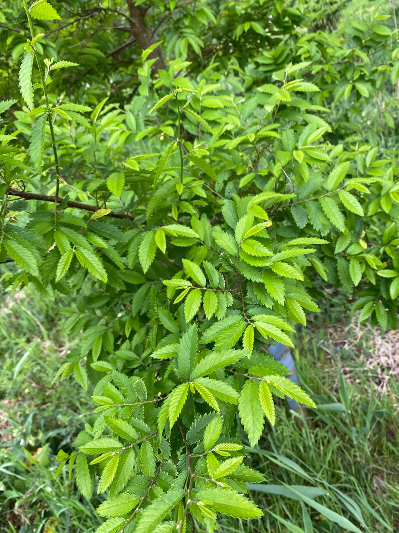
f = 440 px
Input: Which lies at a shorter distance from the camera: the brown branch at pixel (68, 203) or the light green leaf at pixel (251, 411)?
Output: the light green leaf
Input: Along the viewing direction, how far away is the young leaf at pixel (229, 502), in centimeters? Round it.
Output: 30cm
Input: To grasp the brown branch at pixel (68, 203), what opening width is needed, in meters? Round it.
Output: 0.01m
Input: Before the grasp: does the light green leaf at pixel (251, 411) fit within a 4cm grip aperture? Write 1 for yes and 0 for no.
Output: 1
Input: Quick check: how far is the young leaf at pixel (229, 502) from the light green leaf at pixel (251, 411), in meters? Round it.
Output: 0.07m
